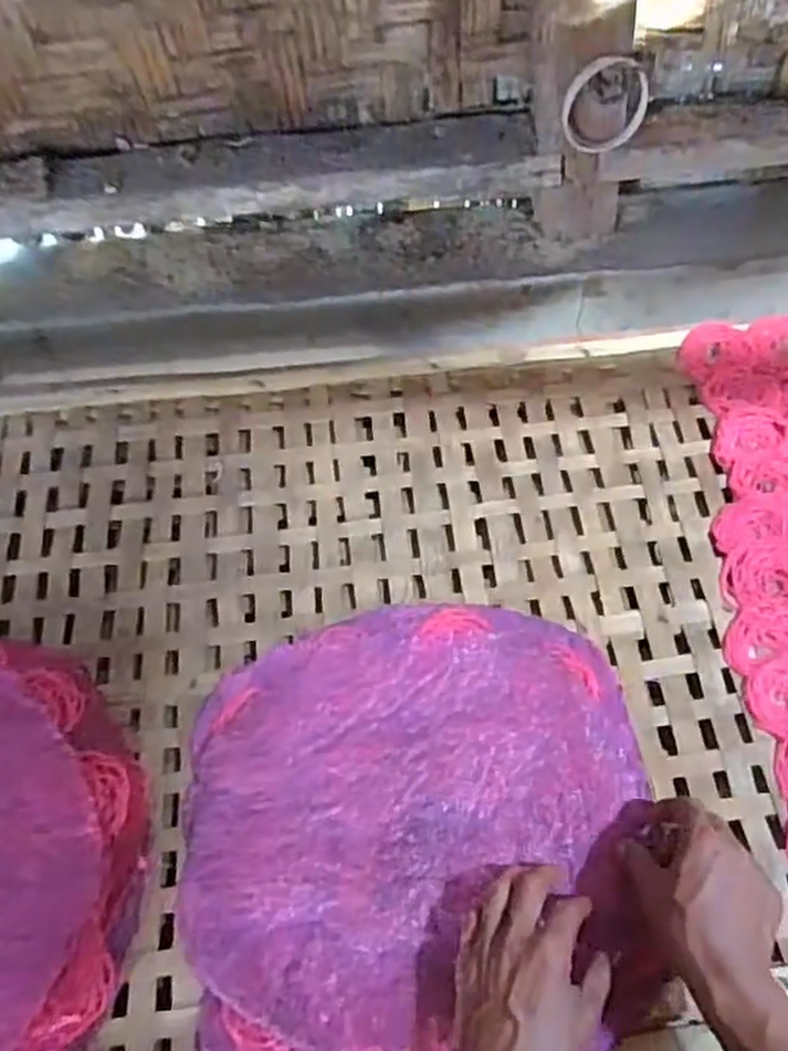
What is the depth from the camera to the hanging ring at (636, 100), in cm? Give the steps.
Edges: (605, 55), (605, 154)
Actual span parallel to the image plane ≈ 9.8 cm
Span in pixels = 154 − 55 = 99 px
Focal length ≈ 820 px
Distance = focal length × actual span ÷ span in pixels = 820 × 9.8 ÷ 99 = 81.2 cm
